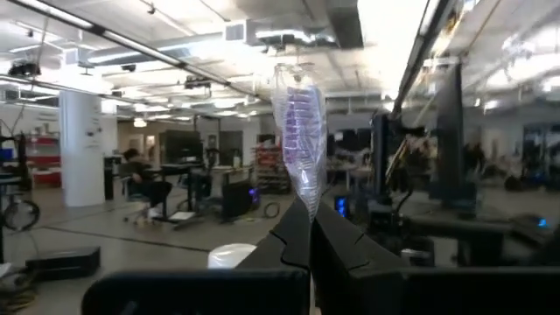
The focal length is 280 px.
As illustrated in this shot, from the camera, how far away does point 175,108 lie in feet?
16.646

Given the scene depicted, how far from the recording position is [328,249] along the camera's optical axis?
0.243 feet

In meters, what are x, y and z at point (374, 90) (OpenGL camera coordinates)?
(1.547, 1.163, -4.731)

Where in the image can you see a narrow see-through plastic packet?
[300,122]

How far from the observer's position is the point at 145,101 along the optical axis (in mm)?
5037

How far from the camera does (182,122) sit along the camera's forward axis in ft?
16.726

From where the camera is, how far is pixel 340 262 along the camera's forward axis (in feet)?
0.213

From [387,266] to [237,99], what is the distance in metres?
5.281

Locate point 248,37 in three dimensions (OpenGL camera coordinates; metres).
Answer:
(-0.446, 1.638, -3.767)

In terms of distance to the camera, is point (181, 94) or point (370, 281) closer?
point (370, 281)

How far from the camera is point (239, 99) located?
5155mm

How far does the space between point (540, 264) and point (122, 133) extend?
5.503 metres

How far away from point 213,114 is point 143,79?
1.360 metres

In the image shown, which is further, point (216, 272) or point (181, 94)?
point (181, 94)

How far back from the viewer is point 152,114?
16.623 feet

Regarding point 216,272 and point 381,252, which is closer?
point 216,272

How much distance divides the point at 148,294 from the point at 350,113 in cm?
494.4

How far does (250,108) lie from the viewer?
5171 millimetres
